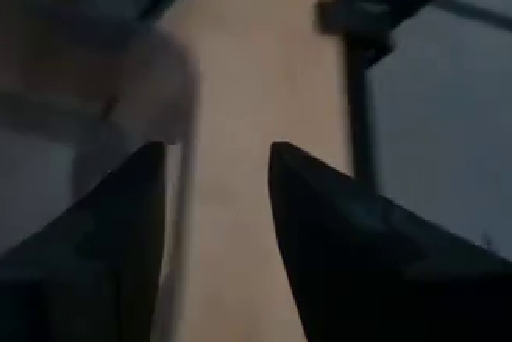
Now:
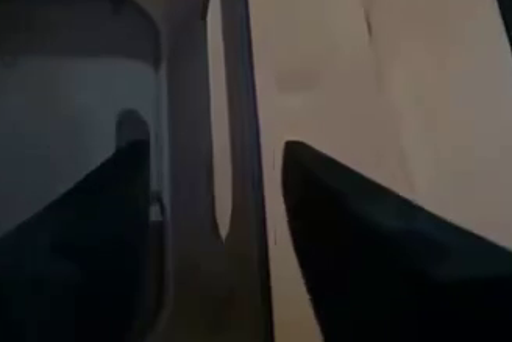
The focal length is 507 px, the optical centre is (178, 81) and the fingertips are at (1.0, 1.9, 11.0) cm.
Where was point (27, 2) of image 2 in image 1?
[43, 110]
